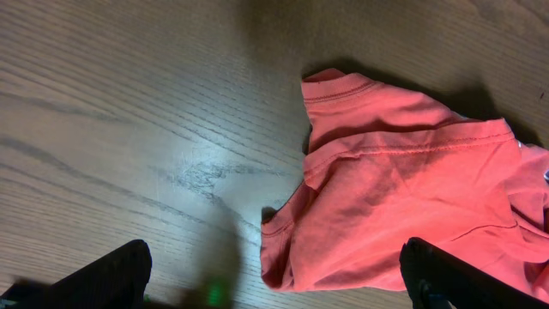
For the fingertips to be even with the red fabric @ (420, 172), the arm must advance 12.6cm.
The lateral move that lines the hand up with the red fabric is 11.8cm to the right.
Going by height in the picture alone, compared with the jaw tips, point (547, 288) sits lower.
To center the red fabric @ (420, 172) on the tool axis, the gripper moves 11.8cm to the right and 4.0cm down.
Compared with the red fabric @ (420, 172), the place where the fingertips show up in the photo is lower.
